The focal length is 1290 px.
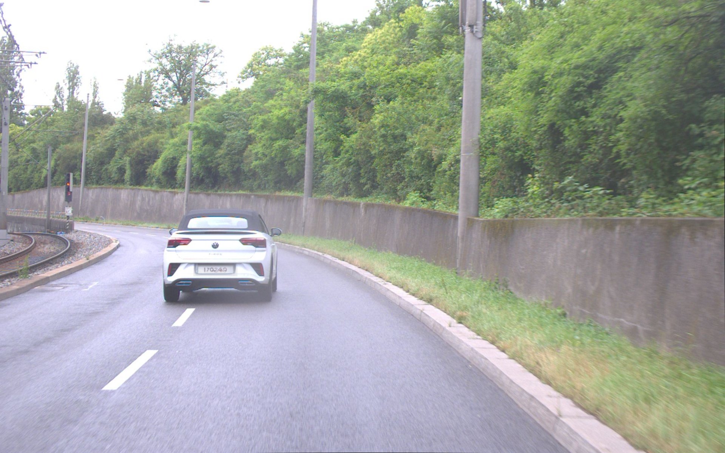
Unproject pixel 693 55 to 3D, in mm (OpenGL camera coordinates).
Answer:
(3904, 1937, -15156)

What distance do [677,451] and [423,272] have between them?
1832 centimetres

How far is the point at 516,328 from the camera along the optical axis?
13.5 m

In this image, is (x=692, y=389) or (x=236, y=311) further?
(x=236, y=311)

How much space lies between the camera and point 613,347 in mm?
12042

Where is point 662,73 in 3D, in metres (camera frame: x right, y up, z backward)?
(3.60, 1.75, -15.42)

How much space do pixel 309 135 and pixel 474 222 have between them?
4213 cm

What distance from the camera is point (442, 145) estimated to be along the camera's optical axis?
119ft

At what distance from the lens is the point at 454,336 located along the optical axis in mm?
14980

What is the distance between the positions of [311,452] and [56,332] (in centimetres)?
833

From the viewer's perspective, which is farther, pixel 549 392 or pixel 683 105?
pixel 683 105

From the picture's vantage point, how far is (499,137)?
80.2 feet

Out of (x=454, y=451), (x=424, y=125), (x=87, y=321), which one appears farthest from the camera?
(x=424, y=125)

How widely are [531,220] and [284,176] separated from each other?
56.3 meters

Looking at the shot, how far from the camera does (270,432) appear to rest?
28.8 ft

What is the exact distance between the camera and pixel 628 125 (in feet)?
54.8

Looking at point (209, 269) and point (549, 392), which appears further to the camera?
point (209, 269)

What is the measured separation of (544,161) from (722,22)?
31.0 feet

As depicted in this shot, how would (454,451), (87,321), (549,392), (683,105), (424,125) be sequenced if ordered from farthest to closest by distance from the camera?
(424,125) > (87,321) > (683,105) > (549,392) > (454,451)

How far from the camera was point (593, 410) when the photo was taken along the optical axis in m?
8.89

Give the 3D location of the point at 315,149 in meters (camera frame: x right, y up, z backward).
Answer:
(-2.17, 3.46, -62.31)

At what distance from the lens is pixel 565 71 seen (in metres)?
19.7

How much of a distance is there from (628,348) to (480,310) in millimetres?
4034
